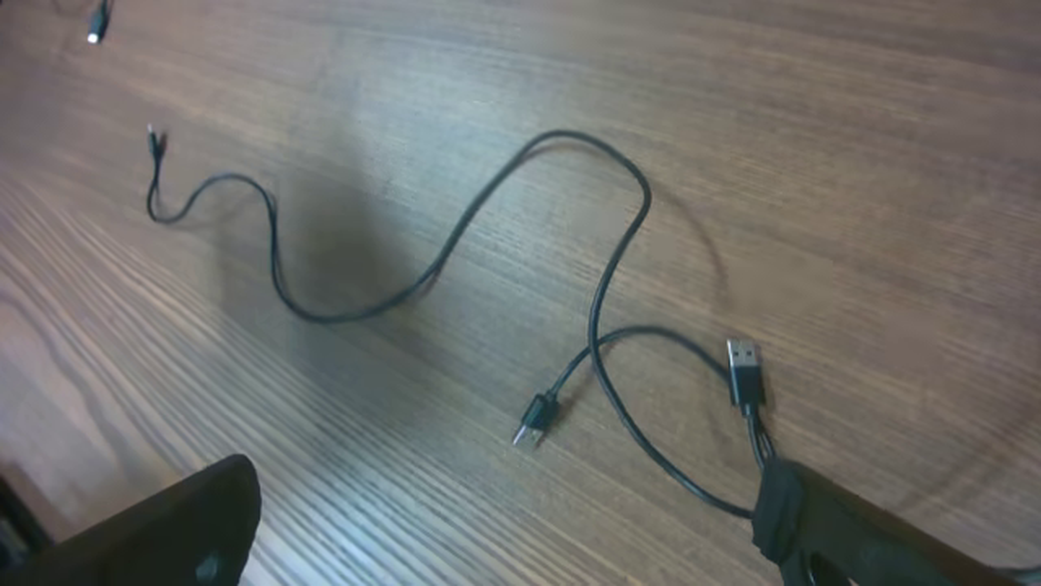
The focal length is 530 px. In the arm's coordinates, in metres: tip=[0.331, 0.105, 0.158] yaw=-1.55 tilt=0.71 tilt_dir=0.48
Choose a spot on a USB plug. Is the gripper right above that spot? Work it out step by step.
USB plug: at (744, 378)
Where the gripper would land: (644, 430)
Offset right in the picture ~ 0.046 m
Offset up in the picture ~ 0.024 m
Picture right, in the arm's axes = (cos(yaw), sin(yaw)) = (cos(-1.55), sin(-1.55)) = (0.021, -1.000)
Picture up, in the arm's axes = (-sin(yaw), cos(yaw)) = (1.000, 0.021)
Move = offset right * picture right + offset up * picture up = 0.046 * (0.021, -1.000) + 0.024 * (1.000, 0.021) = (0.025, -0.045) m
Target = tip + move = (0.331, 0.105) + (0.025, -0.045) = (0.356, 0.060) m
Distance to move = sqrt(0.025**2 + (-0.045)**2) = 0.051 m
Lined up (within 0.02 m)? 0.051 >= 0.02, so no
